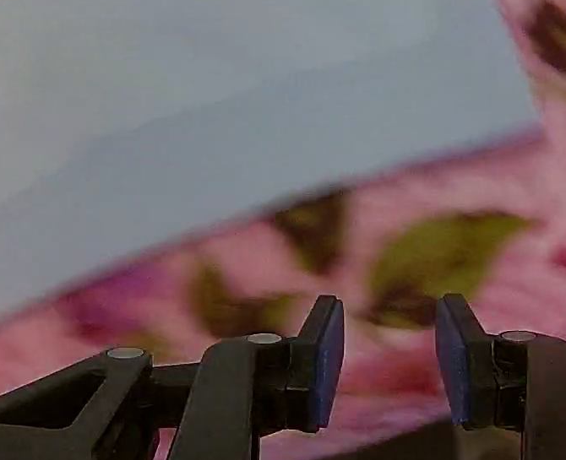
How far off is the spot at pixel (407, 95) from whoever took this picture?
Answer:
Somewhere near 0.292 m.
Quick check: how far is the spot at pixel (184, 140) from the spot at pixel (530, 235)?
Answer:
approx 0.178 m
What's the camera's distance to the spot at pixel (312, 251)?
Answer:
Close to 0.298 m.
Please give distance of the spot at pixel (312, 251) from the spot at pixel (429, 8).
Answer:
Somewhere around 0.137 m.
